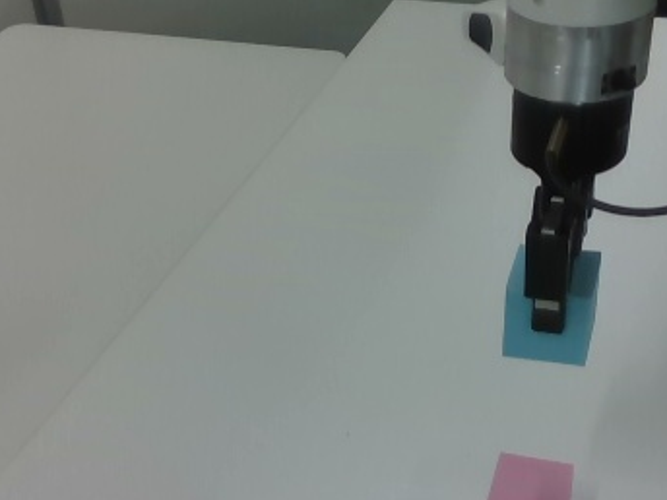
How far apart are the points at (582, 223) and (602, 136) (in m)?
0.07
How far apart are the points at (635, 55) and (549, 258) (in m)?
0.14
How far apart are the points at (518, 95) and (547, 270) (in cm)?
11.2
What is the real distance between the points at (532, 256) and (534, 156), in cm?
6.4
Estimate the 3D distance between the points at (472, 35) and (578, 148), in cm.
11.2
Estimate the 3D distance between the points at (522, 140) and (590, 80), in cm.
6.7
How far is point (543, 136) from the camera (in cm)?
73.5
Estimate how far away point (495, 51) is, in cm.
75.2
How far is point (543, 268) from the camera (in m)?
0.76
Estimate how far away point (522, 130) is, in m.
0.75
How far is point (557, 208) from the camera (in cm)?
75.5
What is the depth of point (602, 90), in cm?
70.3
